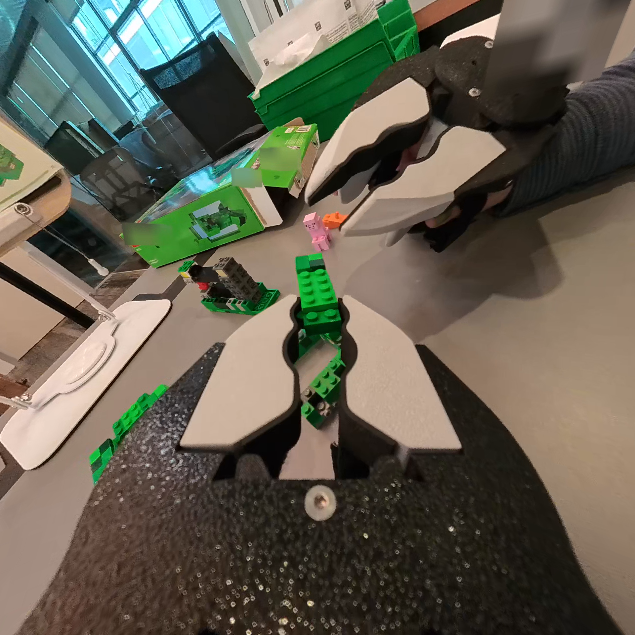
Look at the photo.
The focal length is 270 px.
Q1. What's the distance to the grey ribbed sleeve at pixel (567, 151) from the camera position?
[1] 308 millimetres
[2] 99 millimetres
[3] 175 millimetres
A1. 3

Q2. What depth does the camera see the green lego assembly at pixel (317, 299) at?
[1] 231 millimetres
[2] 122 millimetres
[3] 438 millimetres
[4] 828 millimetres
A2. 2

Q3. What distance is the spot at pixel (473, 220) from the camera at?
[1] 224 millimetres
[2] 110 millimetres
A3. 1

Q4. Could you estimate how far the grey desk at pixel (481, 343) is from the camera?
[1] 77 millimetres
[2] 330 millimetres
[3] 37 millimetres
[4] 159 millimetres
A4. 4

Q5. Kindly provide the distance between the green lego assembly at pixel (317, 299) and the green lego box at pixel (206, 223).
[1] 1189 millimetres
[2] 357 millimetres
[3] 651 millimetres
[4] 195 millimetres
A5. 2

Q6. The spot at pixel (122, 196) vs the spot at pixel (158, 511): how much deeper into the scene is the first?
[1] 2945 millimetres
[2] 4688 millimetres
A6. 1

